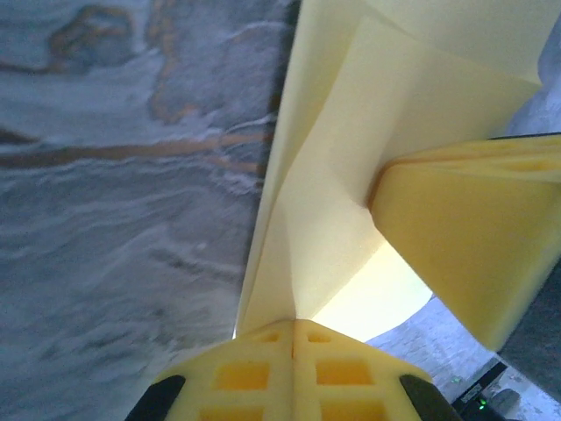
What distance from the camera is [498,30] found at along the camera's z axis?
0.087 meters

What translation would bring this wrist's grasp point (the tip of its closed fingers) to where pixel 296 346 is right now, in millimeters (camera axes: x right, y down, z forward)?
(1, -6, -19)

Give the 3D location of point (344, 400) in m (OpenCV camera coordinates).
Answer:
(0.010, 0.032, 0.057)

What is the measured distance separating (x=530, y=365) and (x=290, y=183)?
2.21 inches

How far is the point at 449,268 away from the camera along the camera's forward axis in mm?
69

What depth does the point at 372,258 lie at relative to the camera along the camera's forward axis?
10.2 centimetres

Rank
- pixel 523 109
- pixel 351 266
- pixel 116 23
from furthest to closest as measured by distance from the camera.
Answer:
1. pixel 523 109
2. pixel 351 266
3. pixel 116 23

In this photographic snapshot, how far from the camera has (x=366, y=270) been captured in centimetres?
10.3

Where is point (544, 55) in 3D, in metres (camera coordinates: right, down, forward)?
(0.083, -0.050, 0.109)

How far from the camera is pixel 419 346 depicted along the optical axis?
7.06 inches

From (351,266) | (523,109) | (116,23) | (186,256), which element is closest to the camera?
(116,23)

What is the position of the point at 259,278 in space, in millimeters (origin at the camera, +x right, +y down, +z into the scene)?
(-5, 15, 76)

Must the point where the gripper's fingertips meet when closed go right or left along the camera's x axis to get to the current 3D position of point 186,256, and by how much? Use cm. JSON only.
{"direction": "left", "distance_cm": 1.9}

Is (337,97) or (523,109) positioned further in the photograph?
(523,109)

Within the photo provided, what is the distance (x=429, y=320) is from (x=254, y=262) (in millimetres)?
130

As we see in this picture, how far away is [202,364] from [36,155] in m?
0.047

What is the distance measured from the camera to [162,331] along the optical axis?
2.61 inches

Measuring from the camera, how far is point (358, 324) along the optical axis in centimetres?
11.9

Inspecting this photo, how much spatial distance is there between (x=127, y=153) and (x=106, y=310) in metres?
0.027

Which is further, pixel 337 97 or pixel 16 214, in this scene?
pixel 337 97

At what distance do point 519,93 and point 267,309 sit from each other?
0.105m

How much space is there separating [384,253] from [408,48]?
5.8 centimetres

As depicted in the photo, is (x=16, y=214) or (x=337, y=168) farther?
(x=337, y=168)

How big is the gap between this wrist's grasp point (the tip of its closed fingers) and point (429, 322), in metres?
0.105

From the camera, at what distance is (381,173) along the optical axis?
84 millimetres

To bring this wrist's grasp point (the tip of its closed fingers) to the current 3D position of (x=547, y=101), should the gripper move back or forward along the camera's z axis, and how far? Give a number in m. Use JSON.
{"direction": "forward", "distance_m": 0.035}

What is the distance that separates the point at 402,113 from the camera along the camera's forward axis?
0.079 m
